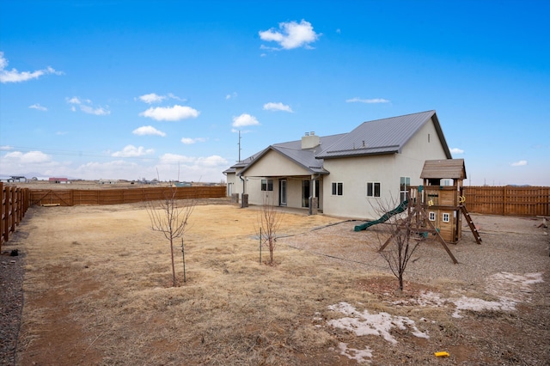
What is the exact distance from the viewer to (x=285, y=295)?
5836 mm

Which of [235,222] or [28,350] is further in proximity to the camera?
[235,222]

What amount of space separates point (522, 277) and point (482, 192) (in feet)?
59.0

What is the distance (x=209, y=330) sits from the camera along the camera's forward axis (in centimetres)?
447

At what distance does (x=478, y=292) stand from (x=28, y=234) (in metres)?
15.8

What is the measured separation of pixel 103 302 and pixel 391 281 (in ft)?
19.1

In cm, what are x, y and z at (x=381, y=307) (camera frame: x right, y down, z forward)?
(184, 214, 528)

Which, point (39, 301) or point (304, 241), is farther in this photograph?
point (304, 241)

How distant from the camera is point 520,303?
5.55 meters

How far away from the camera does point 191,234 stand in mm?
13312

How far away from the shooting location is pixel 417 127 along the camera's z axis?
18.6 metres

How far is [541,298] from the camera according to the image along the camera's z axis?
5805 mm

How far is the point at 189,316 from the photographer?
4.96 meters

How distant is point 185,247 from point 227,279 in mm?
4419

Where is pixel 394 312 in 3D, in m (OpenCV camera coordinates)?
(1.98, 2.15, 5.10)

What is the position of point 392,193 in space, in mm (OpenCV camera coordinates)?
(6548, 600, 17125)

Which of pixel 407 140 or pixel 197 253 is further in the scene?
pixel 407 140

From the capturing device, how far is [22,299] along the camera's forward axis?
5664 mm

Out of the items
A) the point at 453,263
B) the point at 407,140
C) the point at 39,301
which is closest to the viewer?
the point at 39,301

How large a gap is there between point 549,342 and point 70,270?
963 cm

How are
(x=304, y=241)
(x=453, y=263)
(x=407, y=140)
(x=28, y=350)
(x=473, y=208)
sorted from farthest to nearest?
(x=473, y=208) → (x=407, y=140) → (x=304, y=241) → (x=453, y=263) → (x=28, y=350)

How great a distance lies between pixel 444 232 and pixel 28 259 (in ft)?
44.4

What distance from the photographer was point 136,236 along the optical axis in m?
12.9
